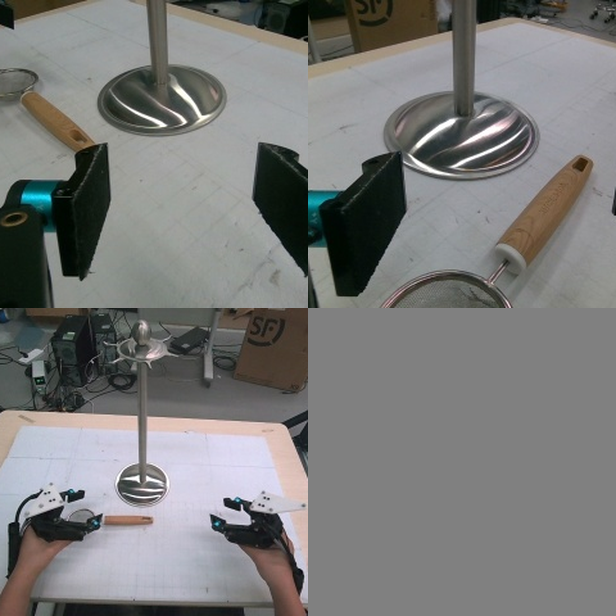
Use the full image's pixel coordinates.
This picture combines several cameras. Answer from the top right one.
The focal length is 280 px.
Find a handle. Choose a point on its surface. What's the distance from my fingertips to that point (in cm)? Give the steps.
Where the fingertips would meet: at (506, 172), depth ≈ 11.4 cm
Handle: at (547, 208), depth ≈ 17.8 cm
Ahead = object depth − fingertip depth = 17.8 − 11.4 = 6.4 cm
Right of the fingertips ≈ 3.2 cm
Down from the fingertips ≈ 2.7 cm
Straight-line distance = √(ahead² + right² + down²) = √(6.4² + 3.2² + 2.7²) = 7.6 cm
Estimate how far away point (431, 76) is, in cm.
36.6
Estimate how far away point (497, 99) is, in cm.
31.8
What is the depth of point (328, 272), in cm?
15.4
